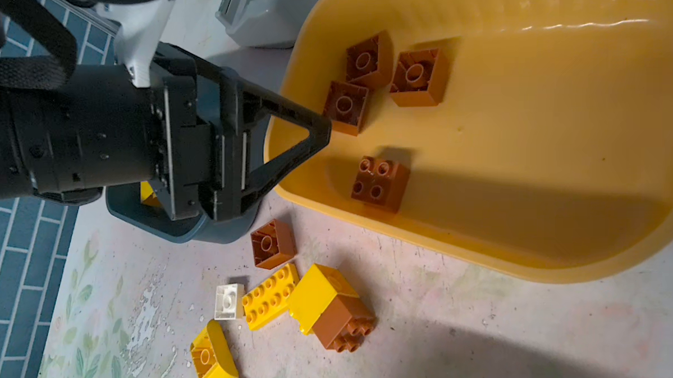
Q: Is the width of the brown lego at pixel column 380, row 183 shorter than 2 cm? Return JSON.
A: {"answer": false}
Q: Would the yellow brick at pixel column 212, row 358 need to be nudged right or left to be horizontally centred in the image? Return JSON.
A: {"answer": "right"}
Q: Answer up or down. In the frame, which way is the brown lego at pixel column 380, row 183 from the yellow brick at pixel column 212, row 358? Return JSON.
A: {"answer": "up"}
